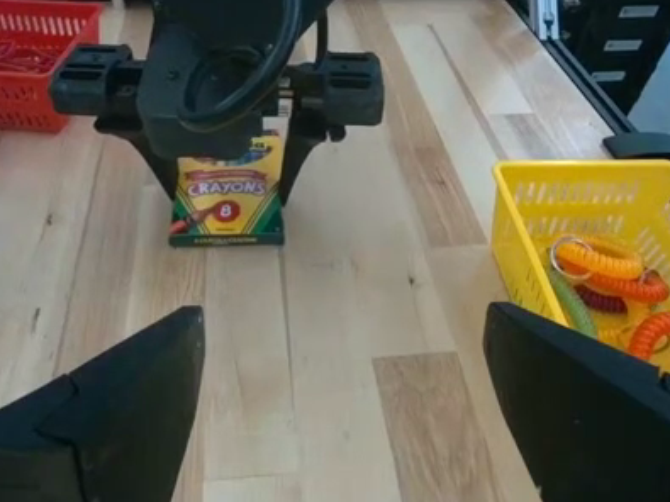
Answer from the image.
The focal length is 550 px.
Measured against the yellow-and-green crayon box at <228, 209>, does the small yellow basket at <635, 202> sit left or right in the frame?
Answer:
right
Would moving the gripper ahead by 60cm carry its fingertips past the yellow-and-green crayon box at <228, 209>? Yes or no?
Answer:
yes
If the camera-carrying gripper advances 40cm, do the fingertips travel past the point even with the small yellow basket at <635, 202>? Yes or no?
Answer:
yes
